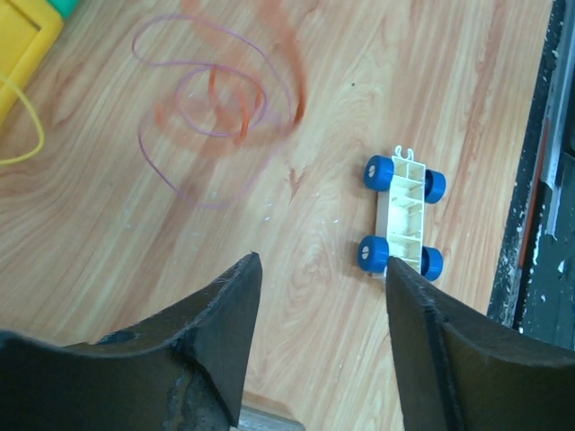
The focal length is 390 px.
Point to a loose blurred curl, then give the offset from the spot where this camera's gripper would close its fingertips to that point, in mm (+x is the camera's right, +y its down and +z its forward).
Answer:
[207, 117], offset (-70, -90, 139)

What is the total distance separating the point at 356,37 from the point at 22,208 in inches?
11.19

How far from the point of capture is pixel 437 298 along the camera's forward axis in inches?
3.87

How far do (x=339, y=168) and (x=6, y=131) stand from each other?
218mm

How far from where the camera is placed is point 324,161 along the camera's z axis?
1.010ft

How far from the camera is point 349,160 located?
31.4 cm

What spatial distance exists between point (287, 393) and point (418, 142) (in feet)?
0.764

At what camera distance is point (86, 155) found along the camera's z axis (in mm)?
259

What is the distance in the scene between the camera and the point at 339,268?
0.293m

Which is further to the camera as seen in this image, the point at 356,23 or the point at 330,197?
the point at 356,23

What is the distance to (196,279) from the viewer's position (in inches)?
10.32

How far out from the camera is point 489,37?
1.301 ft

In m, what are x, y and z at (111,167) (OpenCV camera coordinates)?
(-0.112, -0.031, 0.262)

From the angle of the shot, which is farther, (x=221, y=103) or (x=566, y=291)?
(x=566, y=291)

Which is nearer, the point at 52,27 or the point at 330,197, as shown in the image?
the point at 52,27

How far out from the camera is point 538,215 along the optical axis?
36.7cm

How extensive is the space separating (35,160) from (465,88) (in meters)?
0.363

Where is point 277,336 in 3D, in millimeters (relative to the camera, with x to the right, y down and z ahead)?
(-7, 83, 269)
